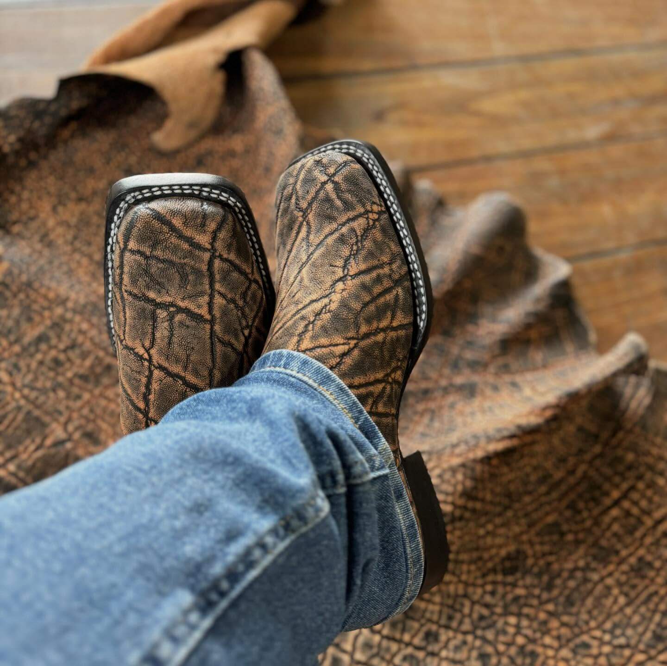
Please tell me how long the boot heel at (x=428, y=520) is. Measure in cm. Answer in a sentence.

It's 8.0cm long.

Exceeds 4.2cm in width: the brown cowboy boot at (x=357, y=297)? Write 1 for yes and 0 for no.

1

